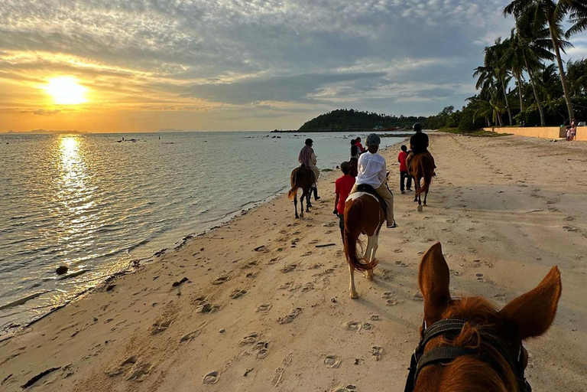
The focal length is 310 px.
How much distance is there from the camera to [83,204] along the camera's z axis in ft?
45.2

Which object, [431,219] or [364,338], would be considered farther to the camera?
[431,219]

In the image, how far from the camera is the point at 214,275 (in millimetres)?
6430

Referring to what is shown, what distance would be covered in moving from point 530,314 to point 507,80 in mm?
58000

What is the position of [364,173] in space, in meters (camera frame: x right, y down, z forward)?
(1.21, -0.38, 5.36)

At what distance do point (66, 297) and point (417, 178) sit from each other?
9.06 m

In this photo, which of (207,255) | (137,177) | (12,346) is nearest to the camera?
(12,346)

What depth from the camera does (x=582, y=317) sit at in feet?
12.0

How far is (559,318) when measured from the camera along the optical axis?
370 cm

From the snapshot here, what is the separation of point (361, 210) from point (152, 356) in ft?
11.2

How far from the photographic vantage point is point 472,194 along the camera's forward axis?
9.95 metres

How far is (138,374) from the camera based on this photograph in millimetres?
3635

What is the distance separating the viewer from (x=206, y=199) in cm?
1493

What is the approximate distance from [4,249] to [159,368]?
7.87 m

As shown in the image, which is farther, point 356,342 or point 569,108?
point 569,108

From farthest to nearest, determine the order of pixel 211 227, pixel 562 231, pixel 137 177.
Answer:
pixel 137 177, pixel 211 227, pixel 562 231

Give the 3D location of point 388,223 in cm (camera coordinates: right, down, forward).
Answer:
(176, 50, 582)

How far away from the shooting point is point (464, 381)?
3.46 feet

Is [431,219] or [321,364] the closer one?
[321,364]

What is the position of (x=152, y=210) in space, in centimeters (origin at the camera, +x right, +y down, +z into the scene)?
(-571, 57, 1274)

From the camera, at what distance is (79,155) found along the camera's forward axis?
51.8m

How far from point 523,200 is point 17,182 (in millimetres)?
26717

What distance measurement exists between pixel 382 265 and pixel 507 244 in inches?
95.2
